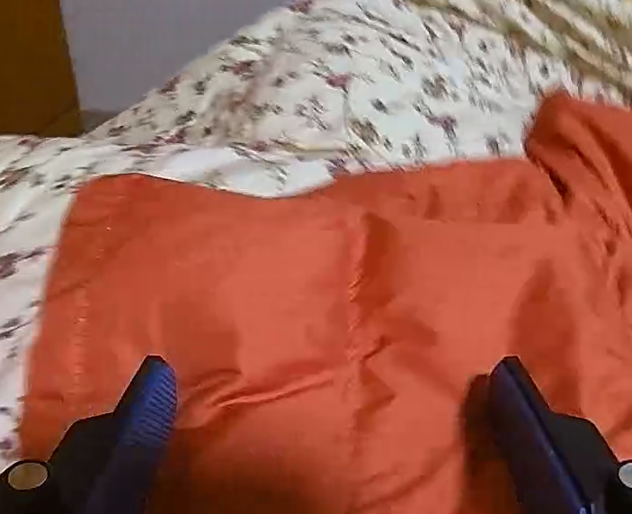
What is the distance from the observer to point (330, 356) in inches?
4.92

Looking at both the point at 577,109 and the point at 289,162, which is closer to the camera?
the point at 577,109

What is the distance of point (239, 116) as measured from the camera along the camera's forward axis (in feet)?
1.498

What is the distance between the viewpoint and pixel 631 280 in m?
0.158

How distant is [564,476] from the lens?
0.074 m

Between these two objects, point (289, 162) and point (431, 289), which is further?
point (289, 162)

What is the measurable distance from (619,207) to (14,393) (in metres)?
0.256

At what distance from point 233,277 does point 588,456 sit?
0.305ft

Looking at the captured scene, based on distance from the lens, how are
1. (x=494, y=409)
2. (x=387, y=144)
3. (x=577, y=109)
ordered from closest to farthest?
(x=494, y=409)
(x=577, y=109)
(x=387, y=144)

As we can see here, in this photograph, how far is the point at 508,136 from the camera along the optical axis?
45.2cm

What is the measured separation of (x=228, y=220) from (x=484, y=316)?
0.073 metres

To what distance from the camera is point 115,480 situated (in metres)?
0.077

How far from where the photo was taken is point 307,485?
102 millimetres

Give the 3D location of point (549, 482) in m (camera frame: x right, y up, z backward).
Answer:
(0.037, -0.037, -0.078)

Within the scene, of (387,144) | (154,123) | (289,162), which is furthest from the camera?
(154,123)

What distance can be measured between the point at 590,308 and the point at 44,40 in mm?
1541

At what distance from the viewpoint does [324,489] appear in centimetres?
10.1

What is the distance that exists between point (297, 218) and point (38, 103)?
57.72 inches

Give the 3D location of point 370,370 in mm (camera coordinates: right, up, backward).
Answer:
(12, -25, -122)

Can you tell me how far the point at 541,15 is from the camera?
2.316 feet

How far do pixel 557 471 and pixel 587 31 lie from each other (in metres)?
0.790

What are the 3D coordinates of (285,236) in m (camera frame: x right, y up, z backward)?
(-0.008, 0.006, -0.151)

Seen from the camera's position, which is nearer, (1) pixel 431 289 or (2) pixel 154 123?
(1) pixel 431 289
